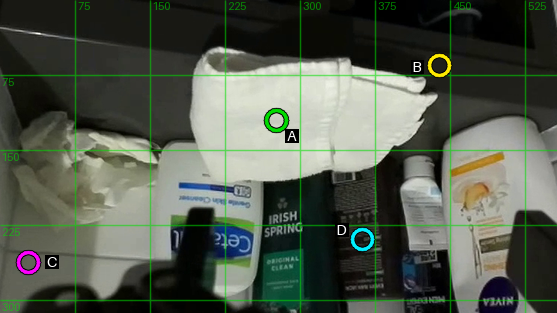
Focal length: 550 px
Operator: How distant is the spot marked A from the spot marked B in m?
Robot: 0.138 m
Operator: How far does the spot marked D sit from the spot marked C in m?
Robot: 0.305 m
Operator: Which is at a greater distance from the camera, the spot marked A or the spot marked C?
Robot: the spot marked C
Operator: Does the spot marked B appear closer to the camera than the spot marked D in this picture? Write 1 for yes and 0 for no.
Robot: 1
